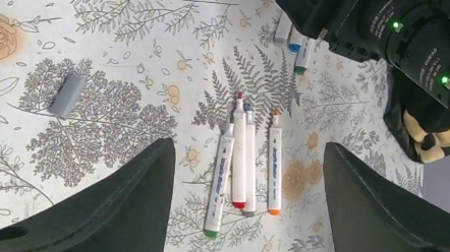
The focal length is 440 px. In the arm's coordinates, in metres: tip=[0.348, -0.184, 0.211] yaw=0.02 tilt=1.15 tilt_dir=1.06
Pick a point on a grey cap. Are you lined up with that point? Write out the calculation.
Grey cap: pixel (62, 107)
Spot straight below the gripper: (21, 128)
Offset right in the picture: about 0.024 m
Offset up in the picture: about 0.014 m
Picture right, in the arm's axes = (cos(yaw), sin(yaw)) = (cos(0.02), sin(0.02)) = (1.000, 0.020)
Picture up, in the arm's axes = (-sin(yaw), cos(yaw)) = (-0.020, 1.000)
Move = offset right * picture right + offset up * picture up = 0.024 * (1.000, 0.020) + 0.014 * (-0.020, 1.000) = (0.024, 0.014) m
Goal = tip + move = (0.348, -0.184) + (0.024, 0.014) = (0.372, -0.170) m
Distance to move = sqrt(0.024^2 + 0.014^2) = 0.028 m
Lined up (within 0.02 m)? 0.028 >= 0.02, so no
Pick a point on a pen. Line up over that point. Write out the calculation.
Pen: pixel (227, 140)
Spot straight below the gripper: (21, 128)
Offset right in the picture: about 0.177 m
Offset up in the picture: about -0.018 m
Picture right, in the arm's axes = (cos(yaw), sin(yaw)) = (cos(0.02), sin(0.02)) = (1.000, 0.020)
Picture up, in the arm's axes = (-sin(yaw), cos(yaw)) = (-0.020, 1.000)
Move = offset right * picture right + offset up * picture up = 0.177 * (1.000, 0.020) + (-0.018) * (-0.020, 1.000) = (0.177, -0.014) m
Goal = tip + move = (0.348, -0.184) + (0.177, -0.014) = (0.525, -0.198) m
Distance to move = sqrt(0.177^2 + (-0.014)^2) = 0.178 m
Lined up already (within 0.02 m)? 0.178 >= 0.02, so no
